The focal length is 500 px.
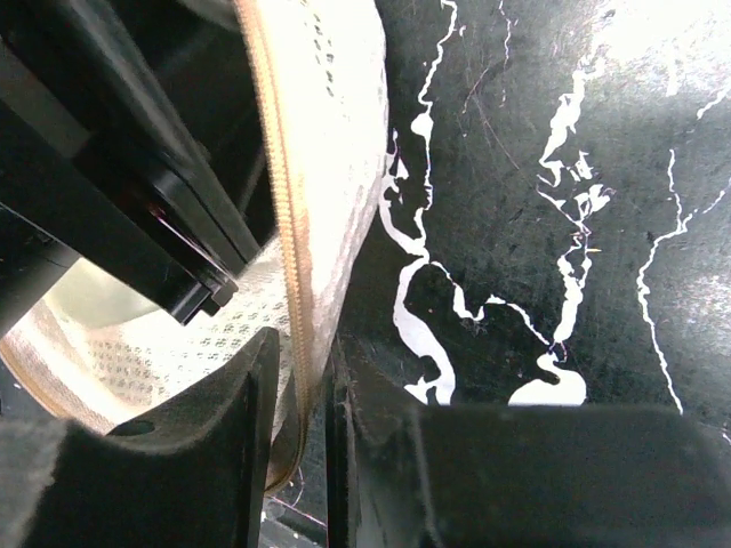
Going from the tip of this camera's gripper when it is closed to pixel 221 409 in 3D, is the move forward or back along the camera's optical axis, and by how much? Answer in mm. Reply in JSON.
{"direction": "back", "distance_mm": 67}

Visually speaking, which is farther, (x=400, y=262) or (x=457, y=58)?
(x=400, y=262)

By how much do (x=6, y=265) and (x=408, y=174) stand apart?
0.114 m

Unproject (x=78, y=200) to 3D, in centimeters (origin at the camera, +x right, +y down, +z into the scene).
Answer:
(-4.6, -1.2, 7.5)

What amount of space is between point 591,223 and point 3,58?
13.5cm

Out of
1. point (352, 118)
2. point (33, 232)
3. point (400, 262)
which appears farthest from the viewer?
point (400, 262)

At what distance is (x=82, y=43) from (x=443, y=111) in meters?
0.106

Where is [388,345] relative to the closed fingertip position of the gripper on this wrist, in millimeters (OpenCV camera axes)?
(28, 7, 33)

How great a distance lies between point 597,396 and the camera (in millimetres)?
150

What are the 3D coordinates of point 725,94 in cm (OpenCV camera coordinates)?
(8.2, -4.1, 11.9)

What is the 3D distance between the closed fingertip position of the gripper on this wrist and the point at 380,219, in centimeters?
5.0

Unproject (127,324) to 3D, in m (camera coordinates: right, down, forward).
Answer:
(-0.096, 0.020, 0.191)

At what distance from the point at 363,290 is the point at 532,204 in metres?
0.065

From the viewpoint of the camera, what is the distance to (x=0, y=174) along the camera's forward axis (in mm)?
63

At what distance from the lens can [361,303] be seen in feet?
0.596

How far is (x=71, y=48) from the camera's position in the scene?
69 millimetres

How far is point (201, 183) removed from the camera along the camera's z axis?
0.092 meters

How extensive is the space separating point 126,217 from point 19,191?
0.022 m

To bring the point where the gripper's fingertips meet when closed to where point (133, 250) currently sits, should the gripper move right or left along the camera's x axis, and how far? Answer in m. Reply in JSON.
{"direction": "left", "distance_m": 0.025}

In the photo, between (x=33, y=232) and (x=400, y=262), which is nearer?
(x=33, y=232)

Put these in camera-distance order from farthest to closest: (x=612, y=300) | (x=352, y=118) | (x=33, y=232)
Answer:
1. (x=612, y=300)
2. (x=352, y=118)
3. (x=33, y=232)

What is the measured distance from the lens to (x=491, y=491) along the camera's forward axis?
1.33 inches

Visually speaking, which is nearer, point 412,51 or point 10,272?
point 10,272

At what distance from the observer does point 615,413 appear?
0.036m

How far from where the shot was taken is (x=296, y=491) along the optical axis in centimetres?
22.7

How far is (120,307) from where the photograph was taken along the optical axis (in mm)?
192

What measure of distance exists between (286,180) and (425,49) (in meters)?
0.079
